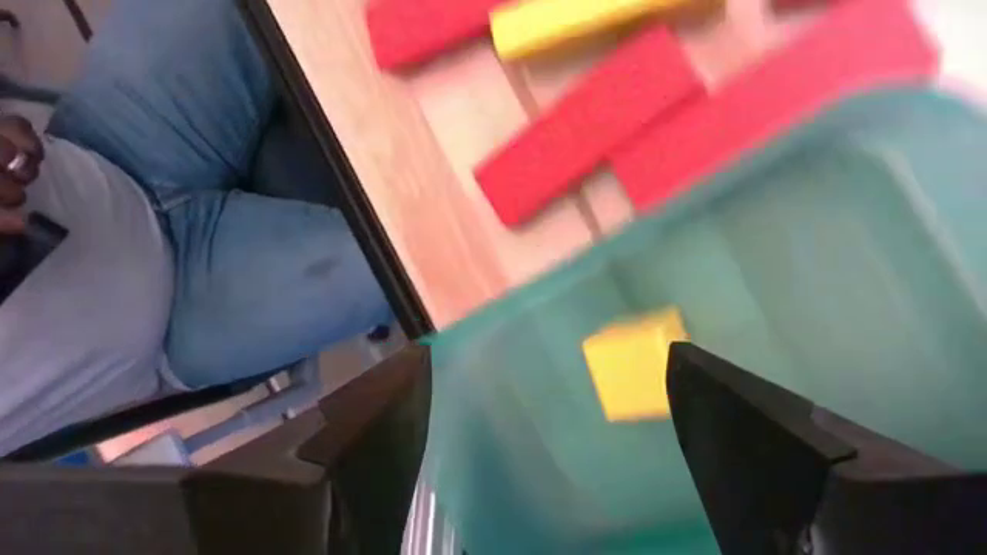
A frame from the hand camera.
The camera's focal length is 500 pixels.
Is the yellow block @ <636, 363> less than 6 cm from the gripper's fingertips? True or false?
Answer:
False.
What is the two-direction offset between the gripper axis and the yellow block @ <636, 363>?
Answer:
Right 4.1 cm, then down 4.2 cm.
